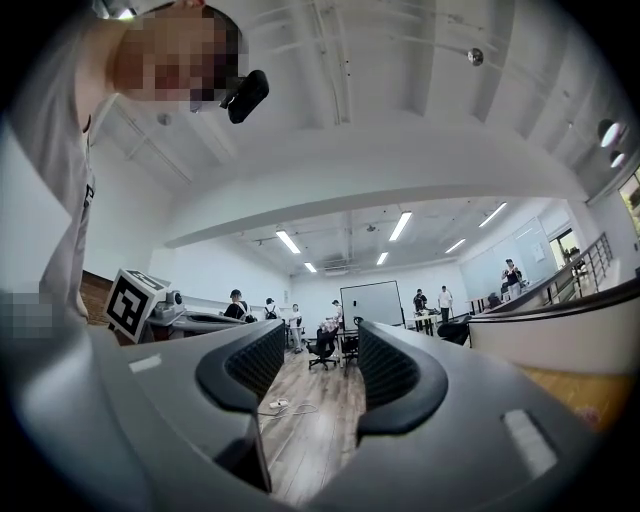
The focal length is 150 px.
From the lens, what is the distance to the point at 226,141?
1.670 m

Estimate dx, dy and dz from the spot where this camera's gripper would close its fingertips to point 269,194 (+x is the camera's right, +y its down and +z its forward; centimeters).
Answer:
(-50.8, -62.5, 134.2)

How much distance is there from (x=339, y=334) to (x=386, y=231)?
357.3cm

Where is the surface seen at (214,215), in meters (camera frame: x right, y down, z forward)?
(-1.222, -0.404, 1.519)

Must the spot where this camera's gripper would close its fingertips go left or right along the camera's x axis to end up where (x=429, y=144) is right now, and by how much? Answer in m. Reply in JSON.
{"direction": "right", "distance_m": 1.334}

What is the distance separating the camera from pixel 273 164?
1.623 metres

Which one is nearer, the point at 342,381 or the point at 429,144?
the point at 429,144

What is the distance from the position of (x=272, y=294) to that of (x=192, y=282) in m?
3.216

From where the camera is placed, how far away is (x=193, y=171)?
1.944m

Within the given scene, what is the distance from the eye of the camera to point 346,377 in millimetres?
2268

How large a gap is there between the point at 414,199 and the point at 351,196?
0.676 m

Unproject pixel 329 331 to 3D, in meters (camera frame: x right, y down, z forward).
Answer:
(0.192, 1.624, 2.790)

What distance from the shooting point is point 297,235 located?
14.897 feet

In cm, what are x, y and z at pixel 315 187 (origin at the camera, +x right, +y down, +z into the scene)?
(-4.1, -59.8, 137.1)

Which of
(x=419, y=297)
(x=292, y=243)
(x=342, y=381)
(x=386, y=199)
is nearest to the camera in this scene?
(x=386, y=199)

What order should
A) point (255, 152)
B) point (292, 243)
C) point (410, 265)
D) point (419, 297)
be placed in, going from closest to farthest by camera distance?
point (255, 152) < point (292, 243) < point (419, 297) < point (410, 265)

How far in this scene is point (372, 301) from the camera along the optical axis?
297.2cm

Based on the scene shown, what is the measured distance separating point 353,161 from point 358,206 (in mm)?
497

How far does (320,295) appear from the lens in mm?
5877

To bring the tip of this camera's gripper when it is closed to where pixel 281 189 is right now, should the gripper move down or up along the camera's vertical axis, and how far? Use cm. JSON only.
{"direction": "up", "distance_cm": 67.0}

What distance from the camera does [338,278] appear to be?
603.4cm

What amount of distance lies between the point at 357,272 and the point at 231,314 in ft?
15.854

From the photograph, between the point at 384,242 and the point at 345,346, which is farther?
the point at 384,242

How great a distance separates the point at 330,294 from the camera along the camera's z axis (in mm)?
5834

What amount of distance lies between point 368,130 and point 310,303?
5.690 metres

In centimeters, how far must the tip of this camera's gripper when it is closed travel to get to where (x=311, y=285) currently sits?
617.1

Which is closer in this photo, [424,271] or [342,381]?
[342,381]
